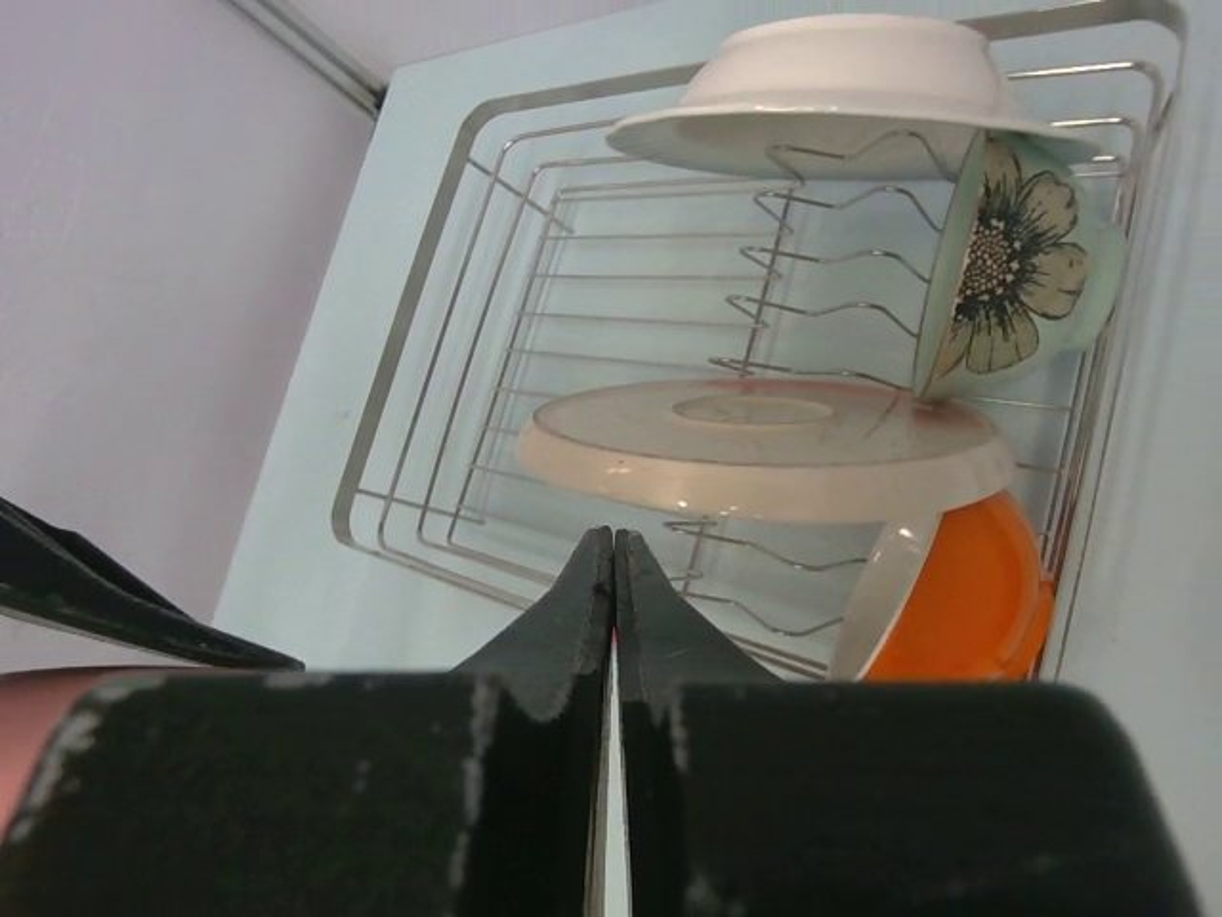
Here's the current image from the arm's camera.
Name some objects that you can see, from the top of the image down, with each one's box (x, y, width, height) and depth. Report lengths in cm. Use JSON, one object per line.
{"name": "metal dish rack", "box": [332, 0, 852, 678], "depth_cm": 57.4}
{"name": "white bowl", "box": [609, 15, 487, 163], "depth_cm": 24.9}
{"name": "white plate", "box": [607, 99, 491, 81], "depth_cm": 35.1}
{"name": "green floral mug", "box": [913, 132, 214, 269], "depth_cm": 26.5}
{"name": "white plate", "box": [517, 378, 497, 145], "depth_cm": 24.8}
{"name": "orange bowl", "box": [865, 491, 189, 189], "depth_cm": 25.1}

